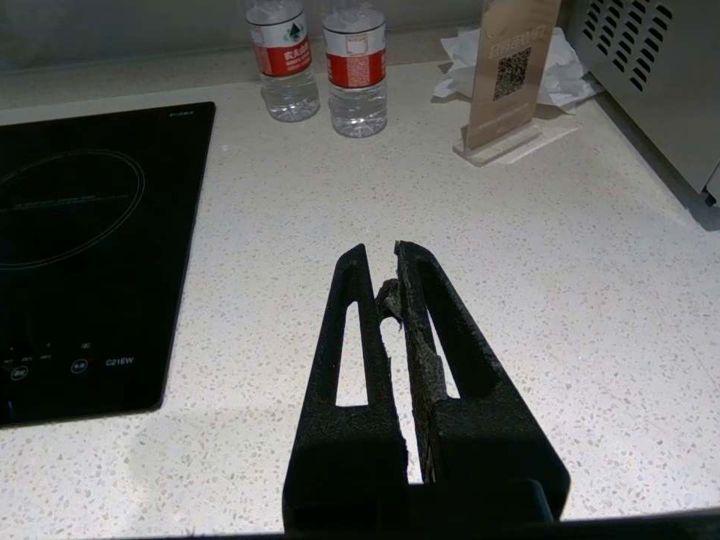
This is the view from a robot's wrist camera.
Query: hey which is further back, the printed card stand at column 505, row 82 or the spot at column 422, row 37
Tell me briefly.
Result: That's the spot at column 422, row 37.
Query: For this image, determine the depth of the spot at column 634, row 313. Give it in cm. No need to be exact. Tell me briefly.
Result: Estimated at 38 centimeters.
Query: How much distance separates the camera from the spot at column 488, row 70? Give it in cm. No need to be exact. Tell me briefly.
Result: I'd say 45 centimeters.
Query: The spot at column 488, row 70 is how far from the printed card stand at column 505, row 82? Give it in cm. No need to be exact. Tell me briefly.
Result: Best guess: 4 centimeters.
